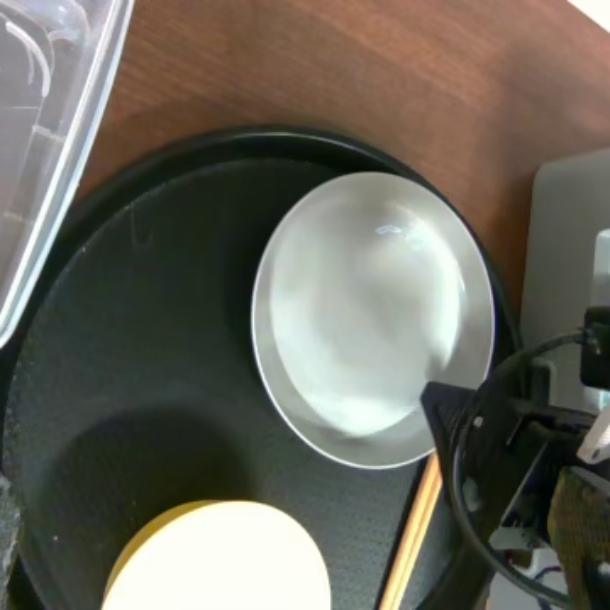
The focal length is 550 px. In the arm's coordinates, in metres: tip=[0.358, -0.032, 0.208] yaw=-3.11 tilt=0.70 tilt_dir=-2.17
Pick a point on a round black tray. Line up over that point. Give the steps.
Round black tray: at (124, 421)
Where the gripper would land: (103, 402)
Gap right in the picture ≈ 0.011 m
Gap up in the picture ≈ -0.010 m
Picture right, in the arm's axes = (cos(yaw), sin(yaw)) = (cos(-3.11), sin(-3.11)) = (-1.000, -0.032)
Picture up, in the arm's axes = (-sin(yaw), cos(yaw)) = (0.032, -1.000)
Move = gap right * picture right + gap up * picture up = 0.011 * (-1.000, -0.032) + (-0.010) * (0.032, -1.000) = (-0.011, 0.010) m
New position = tip + move = (0.358, -0.032) + (-0.011, 0.010) = (0.347, -0.022) m
Distance to move = sqrt((-0.011)^2 + 0.010^2) = 0.015 m
Already lined up (within 0.02 m)? 0.015 < 0.02, so yes
